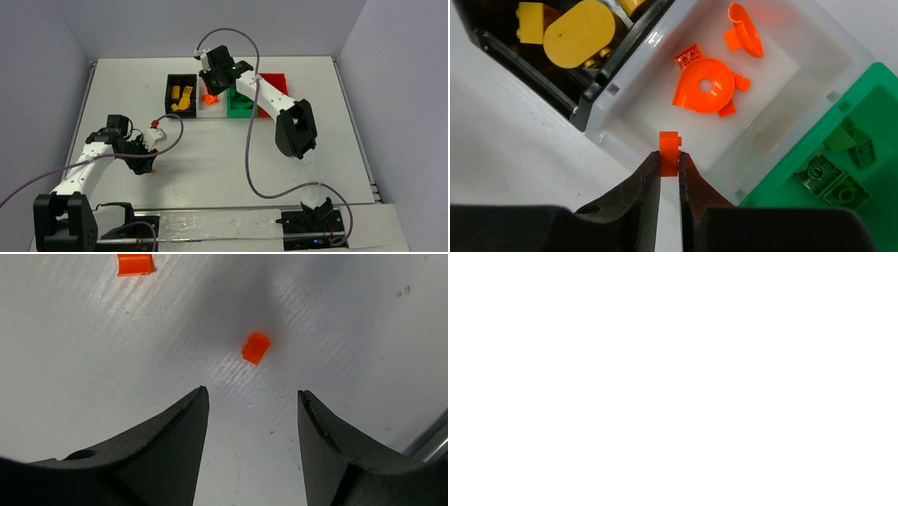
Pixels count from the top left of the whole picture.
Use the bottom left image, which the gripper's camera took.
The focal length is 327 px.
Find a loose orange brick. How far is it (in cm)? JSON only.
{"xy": [256, 347], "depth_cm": 18.5}
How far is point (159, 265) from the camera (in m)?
0.17
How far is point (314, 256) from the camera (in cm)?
17.5
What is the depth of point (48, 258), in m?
0.16
